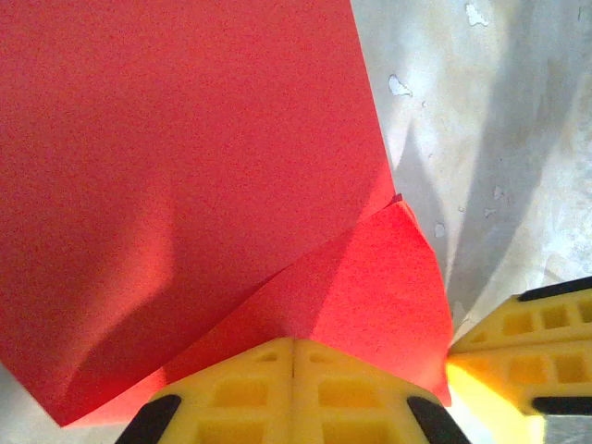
Q1. Need the closer of pixel x=276, y=91 and pixel x=524, y=277 to the camera.
A1. pixel x=276, y=91

Q2. Quick one: depth of pixel x=266, y=65, in cm? Number only.
A2. 8.1

Q3. Looking at this photo, what's the depth of pixel x=86, y=227, in cm? Number only.
A3. 6.3

Q4. I need the depth offset of pixel x=479, y=124 relative to pixel x=128, y=160, please. I need it in cm. Number only.
A4. 7.7

Q5. How far are pixel x=266, y=65 and pixel x=524, y=277 from each other, in cm? Number only.
A5. 18.3

Q6. From the camera, how far is pixel x=476, y=247, in cm? Number only.
A6. 15.4

